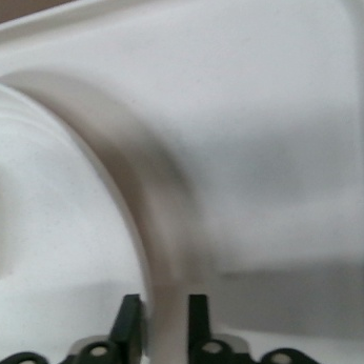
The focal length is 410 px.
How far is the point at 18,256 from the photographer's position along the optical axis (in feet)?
0.70

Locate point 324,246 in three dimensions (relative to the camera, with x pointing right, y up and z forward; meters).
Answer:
(0.051, -0.023, 0.145)

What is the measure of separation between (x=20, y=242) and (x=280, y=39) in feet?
0.52

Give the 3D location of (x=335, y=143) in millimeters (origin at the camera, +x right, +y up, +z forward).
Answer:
(53, 13, 137)

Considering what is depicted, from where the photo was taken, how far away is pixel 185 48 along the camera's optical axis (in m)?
0.16

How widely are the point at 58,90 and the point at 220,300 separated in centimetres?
11.9

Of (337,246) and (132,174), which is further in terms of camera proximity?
(132,174)

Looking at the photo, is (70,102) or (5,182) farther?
(5,182)

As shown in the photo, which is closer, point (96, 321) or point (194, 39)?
point (194, 39)

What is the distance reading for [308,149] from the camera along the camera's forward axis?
14.2cm

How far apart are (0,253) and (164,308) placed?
99 mm

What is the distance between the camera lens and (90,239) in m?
0.19

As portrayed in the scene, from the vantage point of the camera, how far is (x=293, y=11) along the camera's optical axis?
0.14 m

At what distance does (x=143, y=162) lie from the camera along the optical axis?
0.571 feet

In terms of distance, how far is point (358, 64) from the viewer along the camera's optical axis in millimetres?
130

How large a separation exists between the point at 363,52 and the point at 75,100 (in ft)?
0.40

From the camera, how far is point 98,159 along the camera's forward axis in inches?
7.05

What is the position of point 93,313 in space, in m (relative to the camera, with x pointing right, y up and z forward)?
(-0.043, -0.063, 0.198)

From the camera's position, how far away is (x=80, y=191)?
18.8cm

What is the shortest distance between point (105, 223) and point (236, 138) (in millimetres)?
72

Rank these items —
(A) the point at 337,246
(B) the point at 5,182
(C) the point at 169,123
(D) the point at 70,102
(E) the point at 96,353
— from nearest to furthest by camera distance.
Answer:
(E) the point at 96,353 < (A) the point at 337,246 < (C) the point at 169,123 < (D) the point at 70,102 < (B) the point at 5,182

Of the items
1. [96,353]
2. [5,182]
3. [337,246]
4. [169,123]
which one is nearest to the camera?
[96,353]

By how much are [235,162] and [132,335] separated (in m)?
0.07
